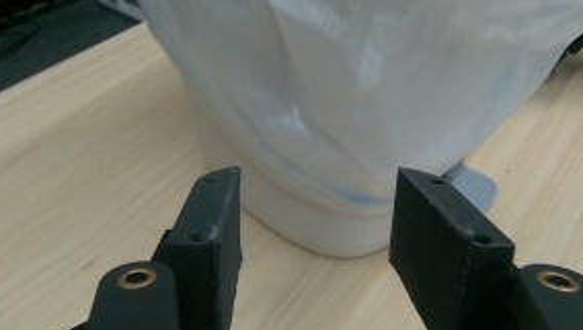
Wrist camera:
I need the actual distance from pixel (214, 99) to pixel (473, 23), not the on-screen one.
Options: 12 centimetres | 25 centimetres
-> 12 centimetres
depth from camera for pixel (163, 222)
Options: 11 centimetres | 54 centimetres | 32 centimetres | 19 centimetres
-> 32 centimetres
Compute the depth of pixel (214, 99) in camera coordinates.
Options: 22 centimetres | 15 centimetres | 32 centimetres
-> 22 centimetres
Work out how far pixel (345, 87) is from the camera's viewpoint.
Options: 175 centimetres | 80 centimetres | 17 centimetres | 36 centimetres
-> 17 centimetres
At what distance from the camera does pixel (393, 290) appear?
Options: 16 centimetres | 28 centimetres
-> 28 centimetres
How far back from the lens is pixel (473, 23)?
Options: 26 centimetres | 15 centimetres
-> 15 centimetres
